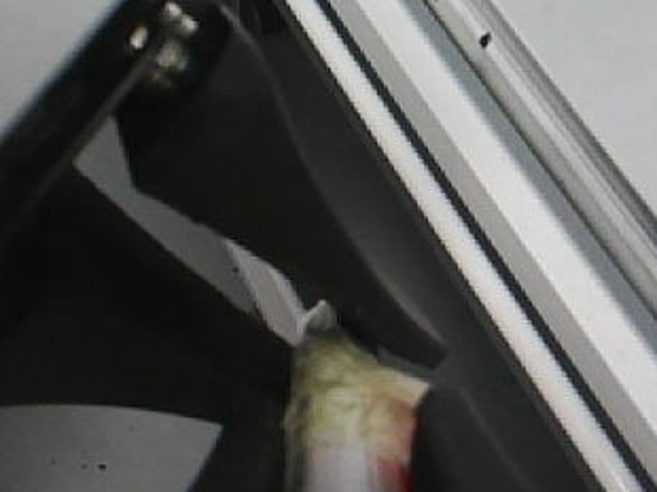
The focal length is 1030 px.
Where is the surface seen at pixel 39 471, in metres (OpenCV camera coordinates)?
(-0.285, 0.222, 1.050)

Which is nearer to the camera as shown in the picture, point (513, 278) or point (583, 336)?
point (583, 336)

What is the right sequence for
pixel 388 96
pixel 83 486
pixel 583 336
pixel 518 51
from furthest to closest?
pixel 83 486
pixel 388 96
pixel 583 336
pixel 518 51

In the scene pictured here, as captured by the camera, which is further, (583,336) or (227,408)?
(583,336)

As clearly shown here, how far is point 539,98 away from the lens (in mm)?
260

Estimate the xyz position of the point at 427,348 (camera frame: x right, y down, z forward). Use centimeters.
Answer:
(1.6, 1.7, 16.8)

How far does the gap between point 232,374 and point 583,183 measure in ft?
0.418

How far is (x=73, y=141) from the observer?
5.07 inches

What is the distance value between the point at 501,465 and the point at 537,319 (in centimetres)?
24.0

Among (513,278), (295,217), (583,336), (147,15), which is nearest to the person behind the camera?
(147,15)

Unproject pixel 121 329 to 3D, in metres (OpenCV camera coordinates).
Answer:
(-0.029, 0.012, 0.147)

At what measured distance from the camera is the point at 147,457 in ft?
3.503

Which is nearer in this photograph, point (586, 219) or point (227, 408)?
point (227, 408)

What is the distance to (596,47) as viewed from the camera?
0.231 m

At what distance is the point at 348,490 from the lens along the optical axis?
0.105 metres

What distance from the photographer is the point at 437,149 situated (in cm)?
32.2

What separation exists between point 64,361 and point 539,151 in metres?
0.158

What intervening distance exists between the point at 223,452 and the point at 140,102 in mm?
51

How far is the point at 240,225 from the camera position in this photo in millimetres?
145

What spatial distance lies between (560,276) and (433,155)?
8.3 cm

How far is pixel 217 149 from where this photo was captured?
13.8cm

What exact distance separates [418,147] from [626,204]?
125mm

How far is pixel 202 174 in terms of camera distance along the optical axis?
0.139 m
